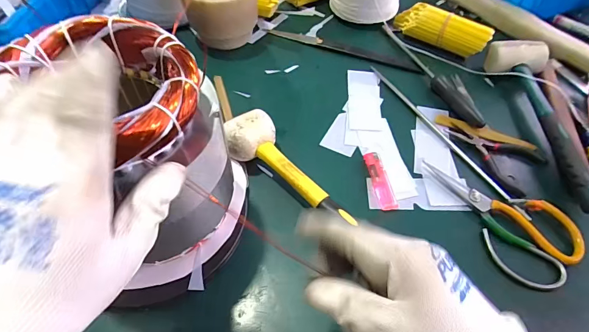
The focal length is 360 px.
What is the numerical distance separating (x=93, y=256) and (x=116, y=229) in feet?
0.062

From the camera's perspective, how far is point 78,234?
0.170 metres

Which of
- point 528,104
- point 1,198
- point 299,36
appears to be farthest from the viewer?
point 299,36

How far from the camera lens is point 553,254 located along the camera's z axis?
0.355 meters

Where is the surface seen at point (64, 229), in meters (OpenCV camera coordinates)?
(-0.102, 0.029, 0.167)

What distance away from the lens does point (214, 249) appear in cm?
36.3

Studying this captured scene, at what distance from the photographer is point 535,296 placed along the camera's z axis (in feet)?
1.107

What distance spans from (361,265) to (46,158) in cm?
17.0

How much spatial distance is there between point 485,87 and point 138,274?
53.2 centimetres

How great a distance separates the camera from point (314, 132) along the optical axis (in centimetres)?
47.9

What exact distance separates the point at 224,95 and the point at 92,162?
0.341 metres

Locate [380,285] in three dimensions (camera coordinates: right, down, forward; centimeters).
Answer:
(4.9, 6.8, 19.9)

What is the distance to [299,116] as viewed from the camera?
0.500 m

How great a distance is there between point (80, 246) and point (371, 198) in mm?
305

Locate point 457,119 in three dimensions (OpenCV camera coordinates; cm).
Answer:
(22.6, -6.4, 48.5)

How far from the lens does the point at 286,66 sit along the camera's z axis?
56.0 centimetres

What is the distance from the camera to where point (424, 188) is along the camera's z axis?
1.370 feet

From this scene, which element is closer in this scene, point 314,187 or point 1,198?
point 1,198

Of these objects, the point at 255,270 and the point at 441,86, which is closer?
the point at 255,270

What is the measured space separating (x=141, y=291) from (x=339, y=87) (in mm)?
362

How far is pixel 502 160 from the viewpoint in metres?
0.442

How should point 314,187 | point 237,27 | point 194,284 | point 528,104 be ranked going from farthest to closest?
point 237,27 → point 528,104 → point 314,187 → point 194,284

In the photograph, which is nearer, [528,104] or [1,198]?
[1,198]
